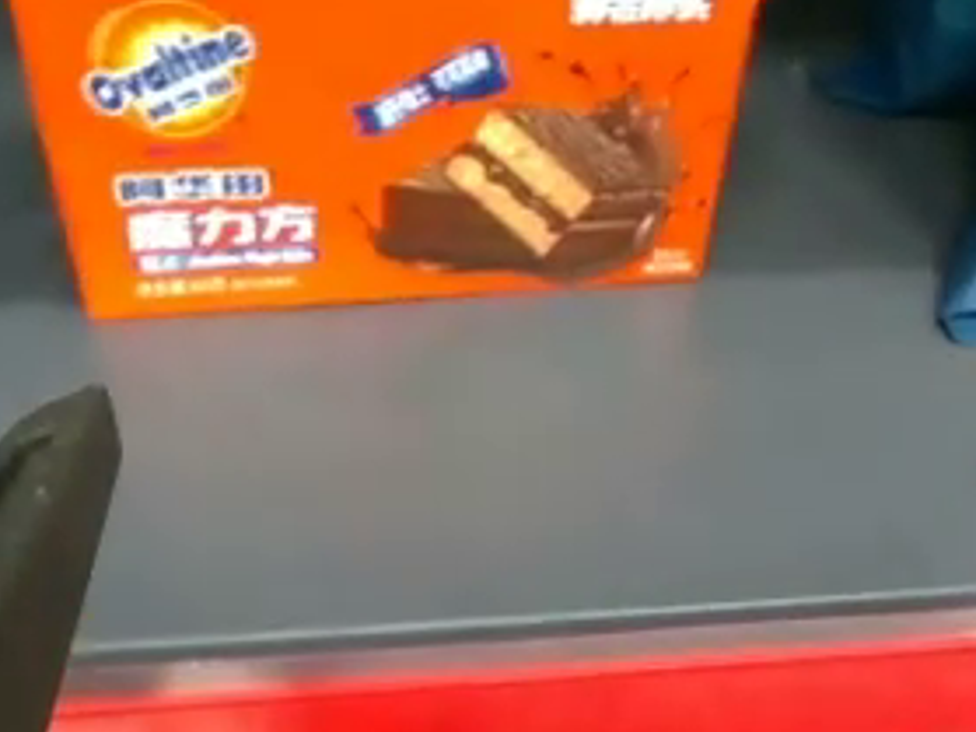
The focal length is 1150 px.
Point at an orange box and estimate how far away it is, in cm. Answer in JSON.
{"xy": [379, 82], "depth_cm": 28.5}
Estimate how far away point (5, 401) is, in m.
0.296
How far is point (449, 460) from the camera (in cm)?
28.7
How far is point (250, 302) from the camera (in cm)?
32.4
